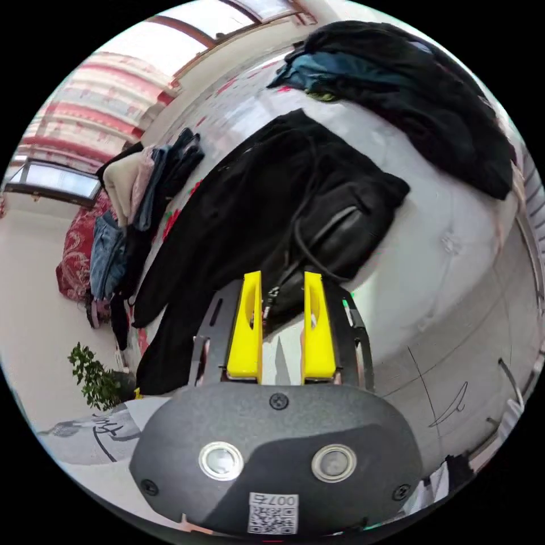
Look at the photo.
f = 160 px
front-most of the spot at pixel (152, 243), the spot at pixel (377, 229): the spot at pixel (377, 229)
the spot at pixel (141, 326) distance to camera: 0.653 m
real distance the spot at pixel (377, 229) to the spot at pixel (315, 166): 0.169 m
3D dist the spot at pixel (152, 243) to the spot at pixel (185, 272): 0.460 m
